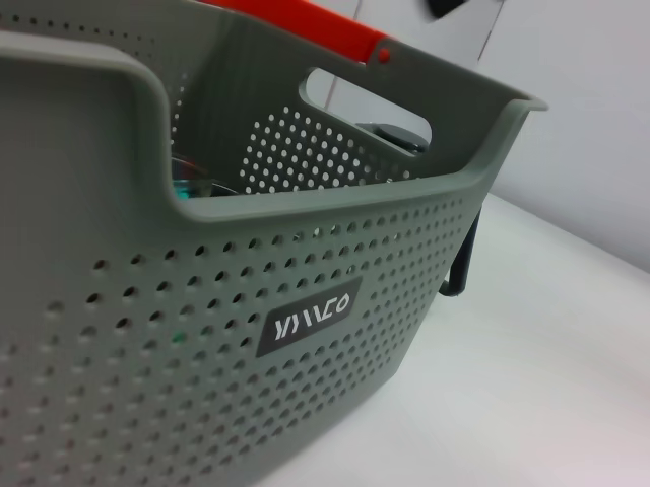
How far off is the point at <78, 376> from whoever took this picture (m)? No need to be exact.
Approx. 0.17 meters.
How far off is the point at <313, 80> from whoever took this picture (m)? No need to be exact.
Approx. 0.60 meters.
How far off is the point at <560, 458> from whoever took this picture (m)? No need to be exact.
Approx. 0.39 meters.
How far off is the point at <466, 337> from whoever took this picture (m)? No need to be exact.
Approx. 0.49 meters.
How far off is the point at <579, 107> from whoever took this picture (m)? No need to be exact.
Approx. 0.85 meters.
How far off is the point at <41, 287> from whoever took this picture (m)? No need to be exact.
Approx. 0.14 meters.
